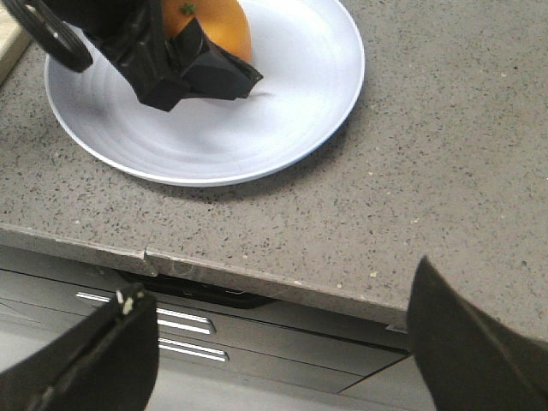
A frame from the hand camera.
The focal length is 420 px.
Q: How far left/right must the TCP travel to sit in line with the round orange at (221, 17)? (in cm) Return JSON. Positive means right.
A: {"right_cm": -3.7}
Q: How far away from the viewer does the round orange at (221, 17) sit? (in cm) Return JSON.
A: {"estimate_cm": 27.8}
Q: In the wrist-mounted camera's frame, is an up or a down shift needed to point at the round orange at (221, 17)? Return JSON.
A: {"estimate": "up"}
